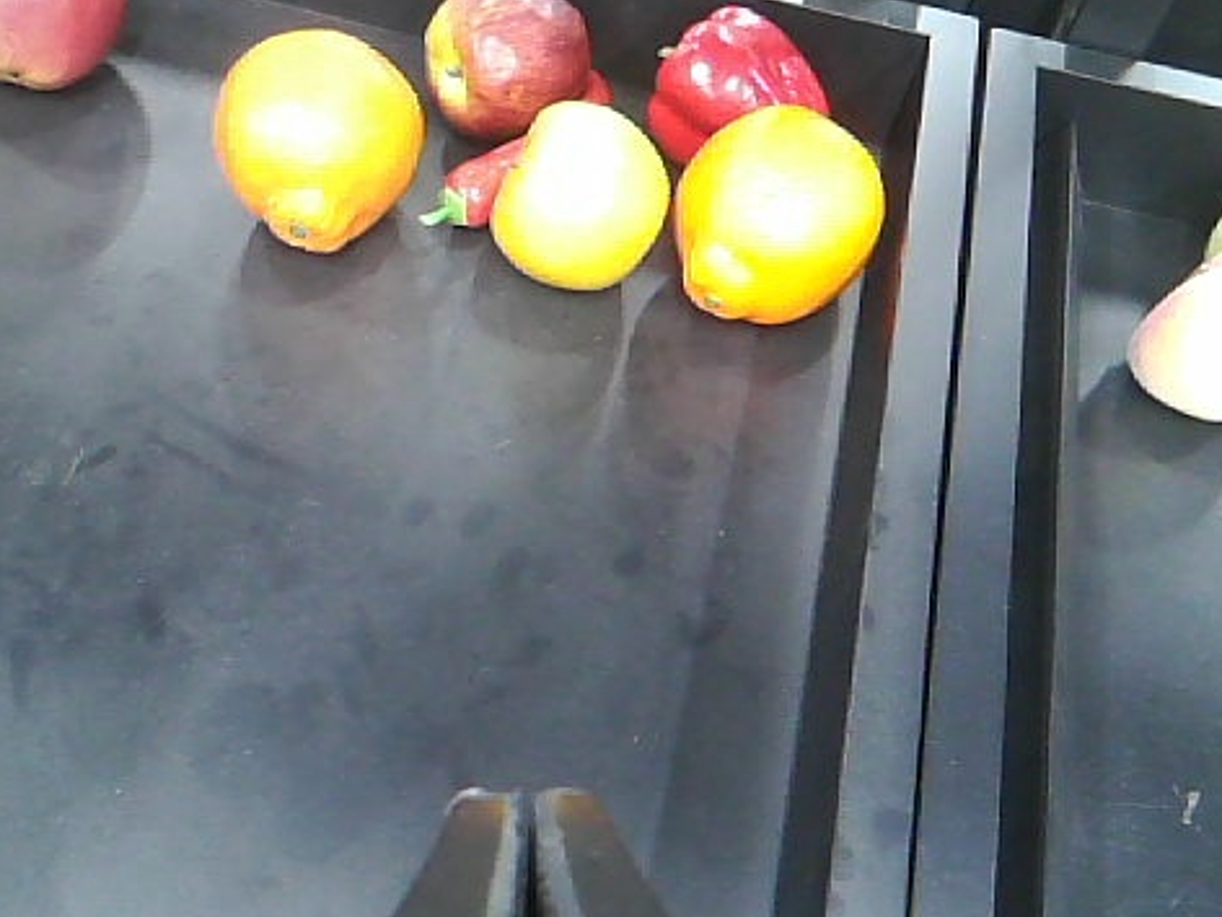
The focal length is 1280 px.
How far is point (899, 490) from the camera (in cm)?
48.5
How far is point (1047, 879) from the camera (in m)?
0.44
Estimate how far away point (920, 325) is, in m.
0.53
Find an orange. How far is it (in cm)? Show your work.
Position in the image: (319, 128)
Endpoints: (244, 203), (387, 60)
Size in the image = √((387 − 244)² + (203 − 60)²) = 202 px
Physical size ≈ 8.9 cm
Distance = focal length × physical size ÷ size in the image = 1280 × 8.9 ÷ 202 = 56.4 cm
